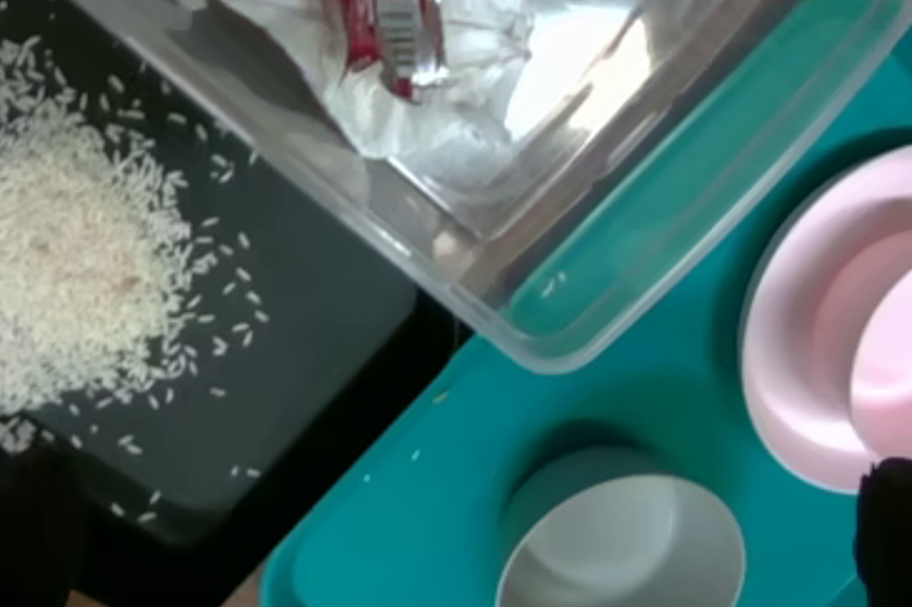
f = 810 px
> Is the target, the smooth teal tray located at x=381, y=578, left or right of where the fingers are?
Left!
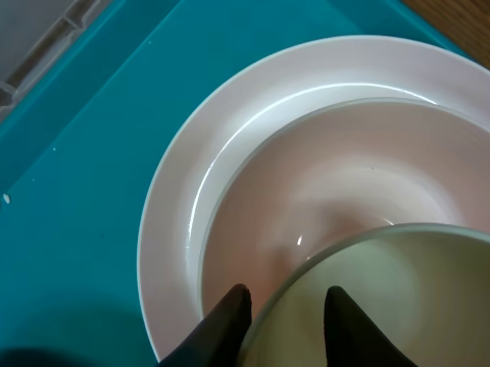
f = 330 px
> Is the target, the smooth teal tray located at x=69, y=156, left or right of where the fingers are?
Left!
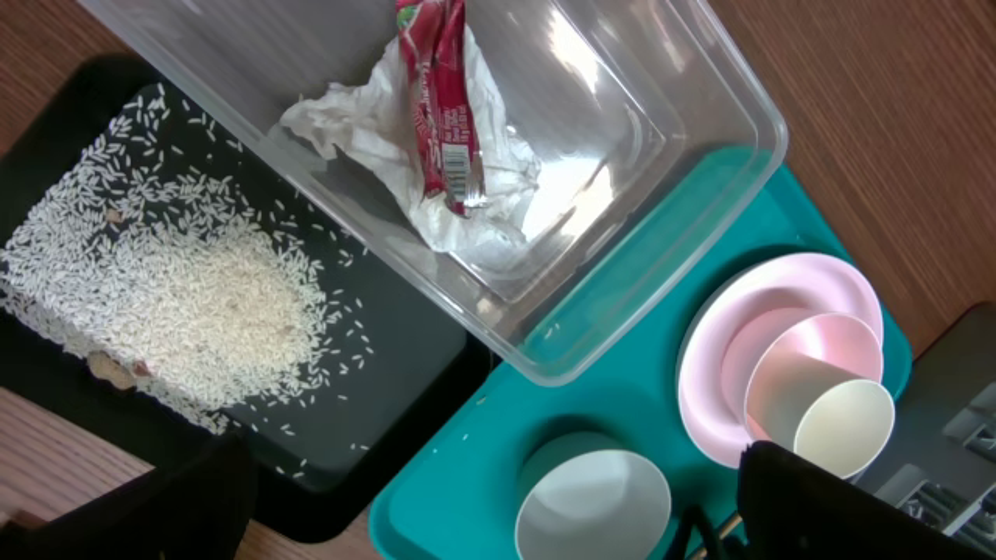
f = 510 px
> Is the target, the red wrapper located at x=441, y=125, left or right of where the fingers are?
Left!
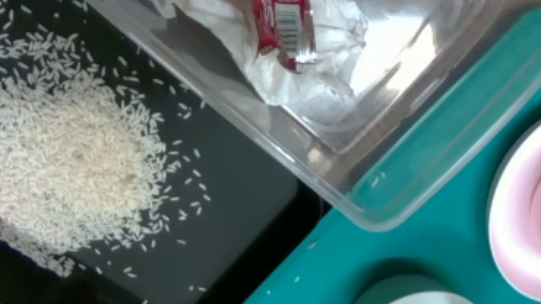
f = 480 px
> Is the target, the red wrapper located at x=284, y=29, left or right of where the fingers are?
Left!
